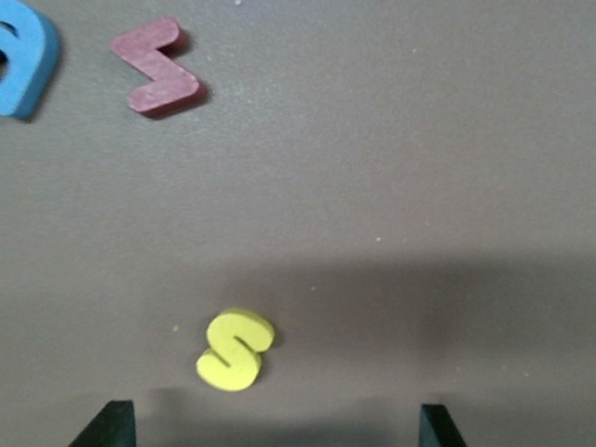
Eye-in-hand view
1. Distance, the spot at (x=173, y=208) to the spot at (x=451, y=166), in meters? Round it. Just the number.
0.09
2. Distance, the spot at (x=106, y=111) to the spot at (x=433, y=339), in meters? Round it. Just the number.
0.13
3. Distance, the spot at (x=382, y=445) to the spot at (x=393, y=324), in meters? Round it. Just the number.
0.04
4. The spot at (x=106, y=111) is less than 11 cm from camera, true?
No.
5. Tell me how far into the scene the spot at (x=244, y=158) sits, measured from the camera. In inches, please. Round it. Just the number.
6
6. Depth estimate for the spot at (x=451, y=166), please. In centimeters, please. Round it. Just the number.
15
